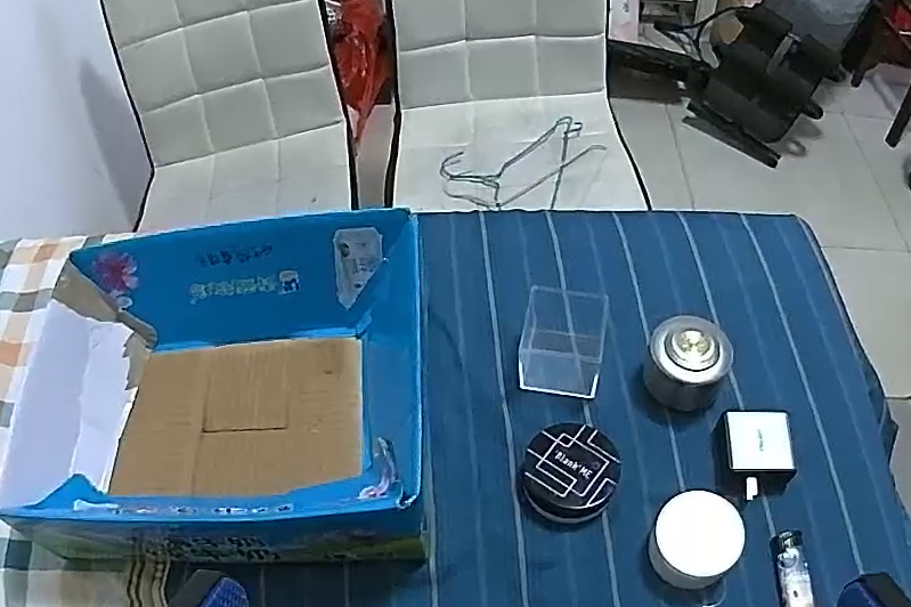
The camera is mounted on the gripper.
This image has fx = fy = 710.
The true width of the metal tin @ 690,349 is 6.7 cm.
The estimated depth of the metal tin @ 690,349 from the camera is 56.3 cm.
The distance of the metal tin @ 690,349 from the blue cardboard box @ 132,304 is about 49.9 cm.
